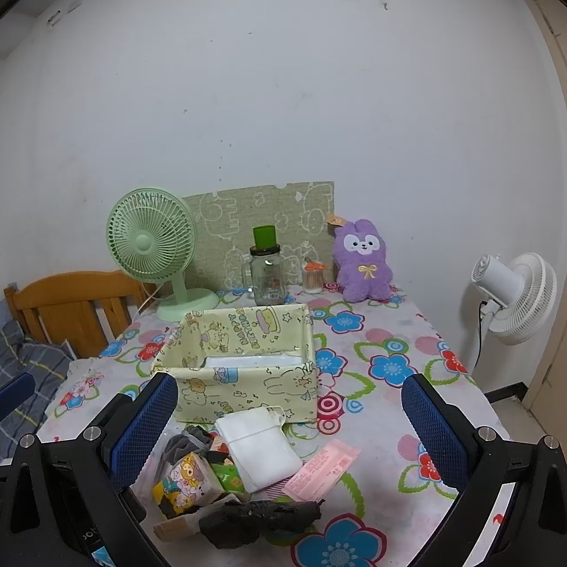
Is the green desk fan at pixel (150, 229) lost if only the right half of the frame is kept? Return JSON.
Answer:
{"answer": "yes"}
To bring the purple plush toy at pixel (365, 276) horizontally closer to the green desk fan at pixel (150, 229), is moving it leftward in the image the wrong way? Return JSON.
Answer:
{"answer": "no"}
